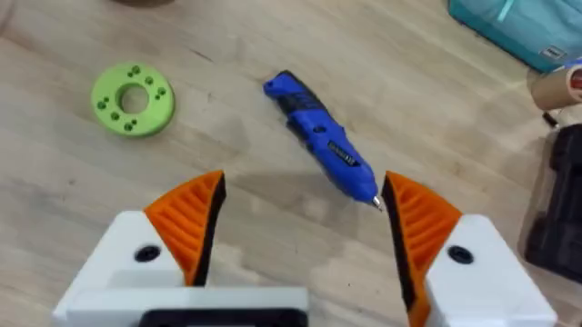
Q: The screwdriver — depth? Give it in meters. Leave out the unit.
A: 0.418
Q: The teal box — depth? Give it in meters. Leave out the unit.
A: 0.489
Q: longest dimension the screwdriver
Give it in meters. Leave out the unit.
A: 0.228
Q: gripper aperture needed for the screwdriver? Give it in meters. Leave out the unit.
A: 0.053
